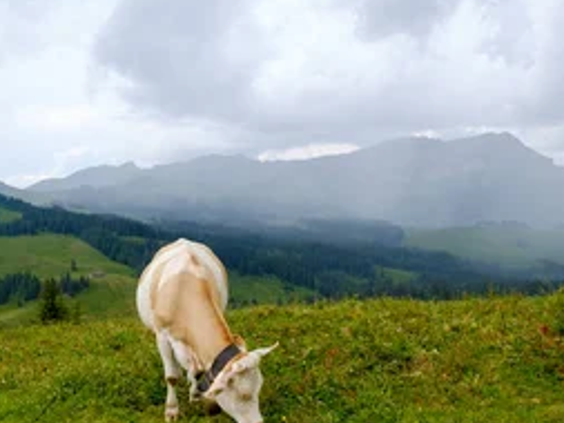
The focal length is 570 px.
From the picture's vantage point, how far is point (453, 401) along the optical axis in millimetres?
11641

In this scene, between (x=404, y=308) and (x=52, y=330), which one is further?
(x=52, y=330)

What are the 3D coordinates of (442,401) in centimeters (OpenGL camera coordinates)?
(315, -394, -1163)

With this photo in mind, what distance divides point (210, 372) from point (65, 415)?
4.45m

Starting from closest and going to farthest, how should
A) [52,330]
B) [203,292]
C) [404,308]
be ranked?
[203,292]
[404,308]
[52,330]

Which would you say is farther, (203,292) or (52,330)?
(52,330)

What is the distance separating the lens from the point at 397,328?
50.2 ft

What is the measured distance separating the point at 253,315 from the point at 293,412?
24.5ft

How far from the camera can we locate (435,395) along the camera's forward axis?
11.9 meters

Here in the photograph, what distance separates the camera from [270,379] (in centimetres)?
1344

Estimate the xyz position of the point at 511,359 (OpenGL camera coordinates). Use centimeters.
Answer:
(491, -337, -1295)

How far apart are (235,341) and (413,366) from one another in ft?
14.8

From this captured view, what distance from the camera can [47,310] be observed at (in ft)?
167

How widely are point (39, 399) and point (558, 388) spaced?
468 inches

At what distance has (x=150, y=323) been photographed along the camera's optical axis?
12.7 m

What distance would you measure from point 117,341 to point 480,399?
40.2 ft

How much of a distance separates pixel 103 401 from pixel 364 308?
877cm

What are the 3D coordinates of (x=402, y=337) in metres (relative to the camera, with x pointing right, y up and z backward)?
(2.93, -3.30, -14.60)

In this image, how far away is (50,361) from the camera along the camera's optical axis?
681 inches

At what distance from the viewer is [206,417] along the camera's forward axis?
11.7m

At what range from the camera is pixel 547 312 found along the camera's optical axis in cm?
1541

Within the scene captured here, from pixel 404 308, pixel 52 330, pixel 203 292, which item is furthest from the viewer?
pixel 52 330

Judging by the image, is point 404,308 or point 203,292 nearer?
point 203,292
